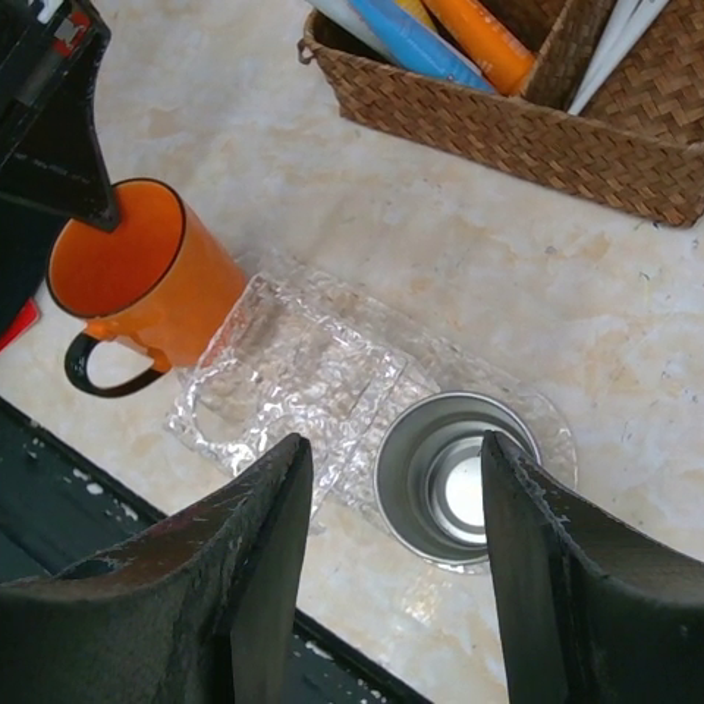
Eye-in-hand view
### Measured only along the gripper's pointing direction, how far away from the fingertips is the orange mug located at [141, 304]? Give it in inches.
Approx. 6.0 inches.

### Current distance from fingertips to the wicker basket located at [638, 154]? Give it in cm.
Approx. 25.4 centimeters.

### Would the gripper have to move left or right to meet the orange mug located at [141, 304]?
Left.

